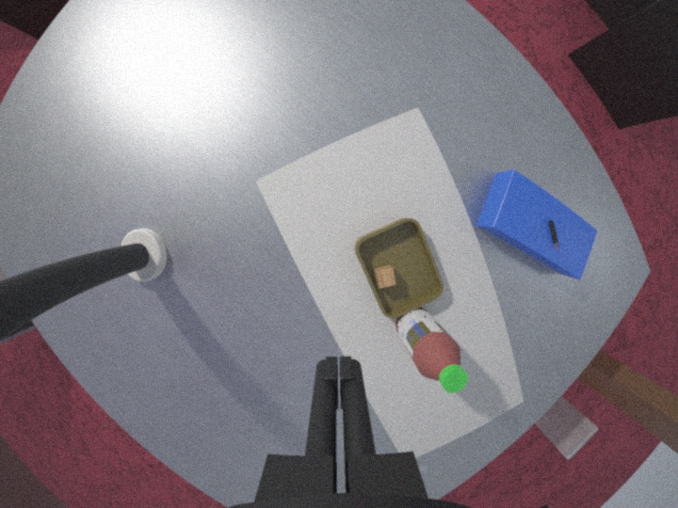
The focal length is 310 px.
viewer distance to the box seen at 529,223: 41.4 centimetres.
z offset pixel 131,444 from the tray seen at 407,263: 106.9 centimetres.
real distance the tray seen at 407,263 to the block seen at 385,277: 4.9 centimetres.
